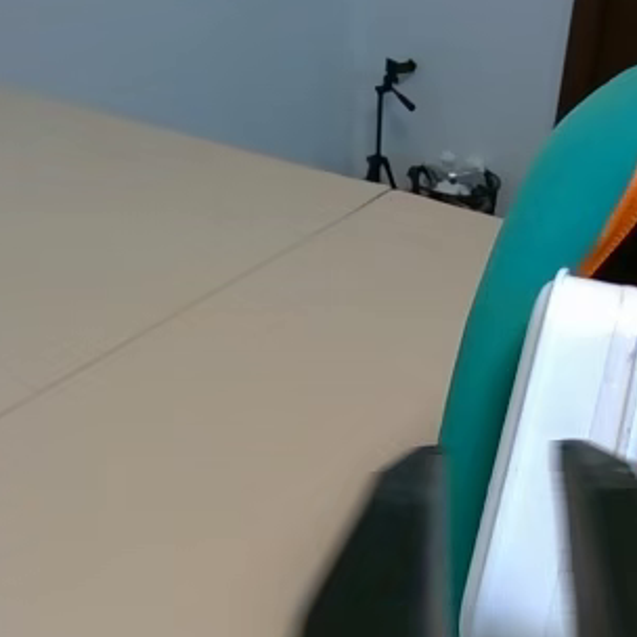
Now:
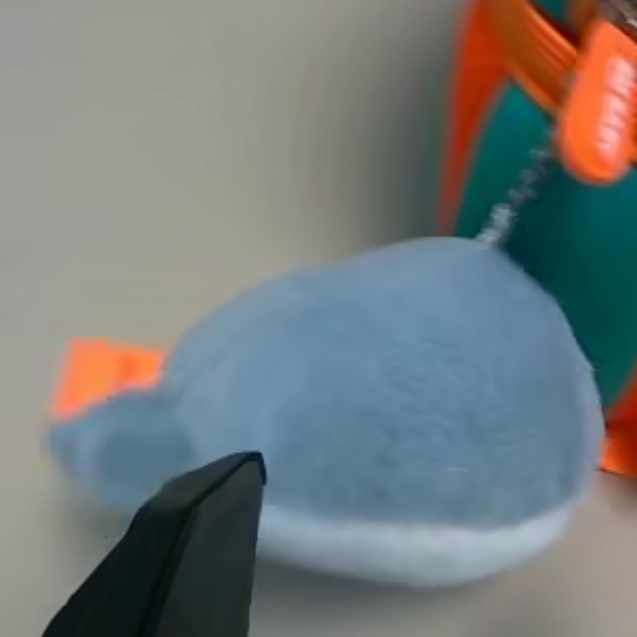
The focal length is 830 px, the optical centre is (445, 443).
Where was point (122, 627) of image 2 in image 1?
on the gripper
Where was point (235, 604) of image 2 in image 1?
on the gripper
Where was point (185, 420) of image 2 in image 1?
out of view
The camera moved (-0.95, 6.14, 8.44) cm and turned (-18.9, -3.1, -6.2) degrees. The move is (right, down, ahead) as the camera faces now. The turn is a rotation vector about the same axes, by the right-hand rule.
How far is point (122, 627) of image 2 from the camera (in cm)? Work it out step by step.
Match in image 1: it moves with the camera, so can't triangulate
Depth ≈ 8.1 cm
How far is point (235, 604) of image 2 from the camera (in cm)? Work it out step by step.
Match in image 1: it moves with the camera, so can't triangulate
Depth ≈ 10.7 cm
